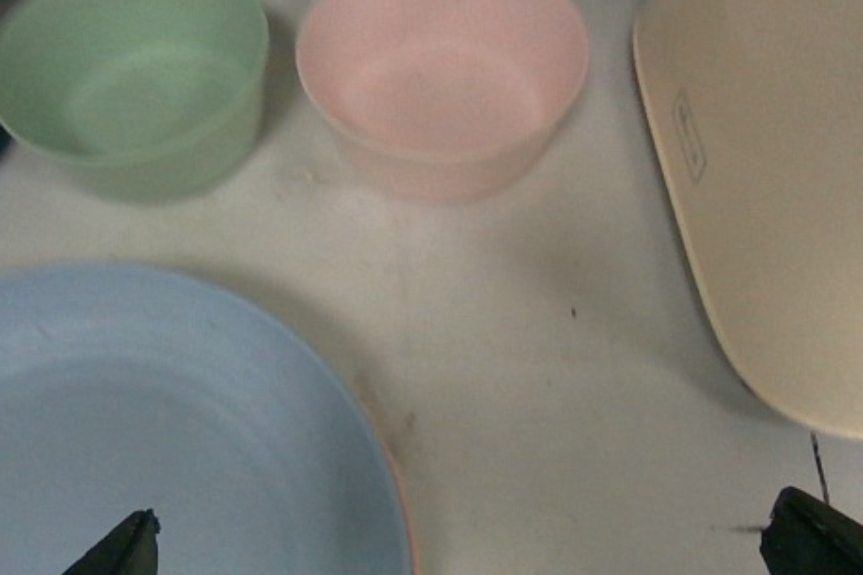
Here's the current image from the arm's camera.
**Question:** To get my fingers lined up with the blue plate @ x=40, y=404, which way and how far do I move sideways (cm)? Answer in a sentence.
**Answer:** Lining my fingers up with the blue plate @ x=40, y=404 takes a sideways move of 13.2 cm left.

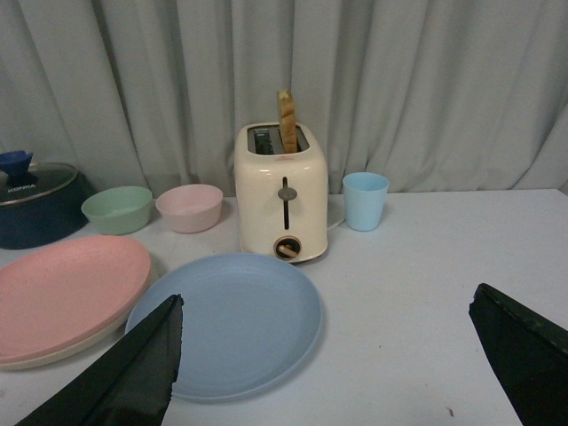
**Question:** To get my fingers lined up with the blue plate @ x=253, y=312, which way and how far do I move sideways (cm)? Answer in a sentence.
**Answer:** Lining my fingers up with the blue plate @ x=253, y=312 takes a sideways move of 4.8 cm left.

